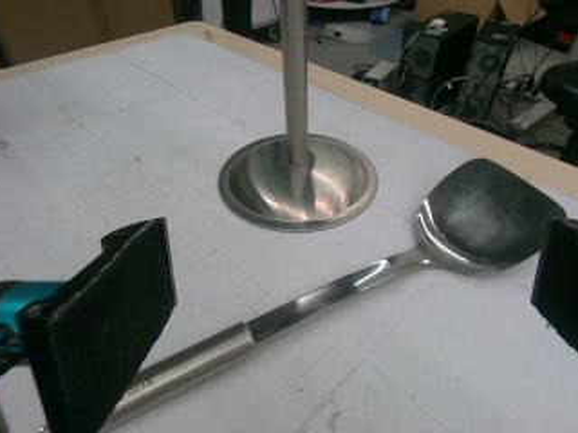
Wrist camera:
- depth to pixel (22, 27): 1639 mm.
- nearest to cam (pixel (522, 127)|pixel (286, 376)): Pixel (286, 376).
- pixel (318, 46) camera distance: 2502 mm.
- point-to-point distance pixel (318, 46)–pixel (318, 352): 2555 mm.
